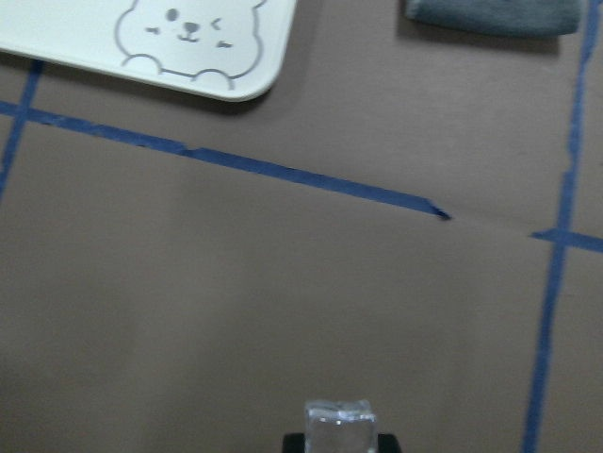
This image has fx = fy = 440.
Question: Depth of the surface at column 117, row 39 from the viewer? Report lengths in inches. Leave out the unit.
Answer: 12.9

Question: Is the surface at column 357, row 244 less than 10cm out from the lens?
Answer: no

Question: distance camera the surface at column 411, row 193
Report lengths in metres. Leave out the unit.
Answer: 0.304

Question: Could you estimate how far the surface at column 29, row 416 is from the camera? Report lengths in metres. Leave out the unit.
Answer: 0.294

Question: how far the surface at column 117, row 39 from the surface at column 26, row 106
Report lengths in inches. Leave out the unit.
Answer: 3.3

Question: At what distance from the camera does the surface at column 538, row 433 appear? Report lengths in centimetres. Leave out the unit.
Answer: 27.9

